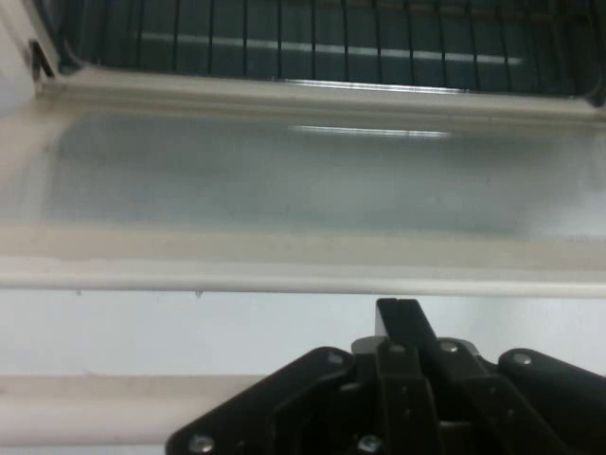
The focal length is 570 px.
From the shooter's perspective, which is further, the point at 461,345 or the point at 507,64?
the point at 507,64

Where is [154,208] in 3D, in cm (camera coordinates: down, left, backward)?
(-1.3, 10.4, -40.3)

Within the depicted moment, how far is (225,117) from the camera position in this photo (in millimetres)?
420

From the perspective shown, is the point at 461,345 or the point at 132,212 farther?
the point at 132,212

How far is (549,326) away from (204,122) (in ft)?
0.94

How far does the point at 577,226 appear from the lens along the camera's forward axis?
434 millimetres

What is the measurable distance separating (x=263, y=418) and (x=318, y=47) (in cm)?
34.7

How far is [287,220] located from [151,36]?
0.16m

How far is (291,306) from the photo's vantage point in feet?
1.26

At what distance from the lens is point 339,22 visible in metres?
0.42

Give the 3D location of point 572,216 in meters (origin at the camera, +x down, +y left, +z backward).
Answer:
(-0.008, -0.203, -0.436)

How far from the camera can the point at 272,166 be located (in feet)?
1.39

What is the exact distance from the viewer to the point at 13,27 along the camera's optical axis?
0.30 metres

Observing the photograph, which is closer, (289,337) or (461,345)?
(461,345)

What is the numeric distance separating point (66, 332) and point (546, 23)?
1.344 ft

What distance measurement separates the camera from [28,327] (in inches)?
14.17

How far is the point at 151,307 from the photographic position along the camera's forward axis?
37.2 centimetres
